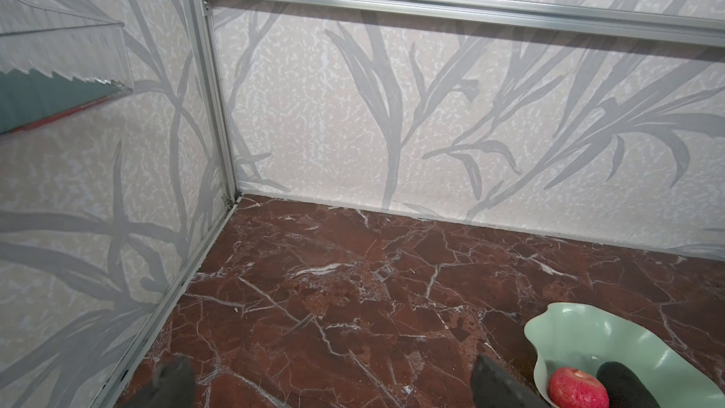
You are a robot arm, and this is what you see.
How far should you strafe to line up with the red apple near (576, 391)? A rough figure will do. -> Something like 0.30 m to the right.
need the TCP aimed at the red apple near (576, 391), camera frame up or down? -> Looks like down.
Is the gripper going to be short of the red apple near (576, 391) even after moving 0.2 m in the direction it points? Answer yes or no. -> no
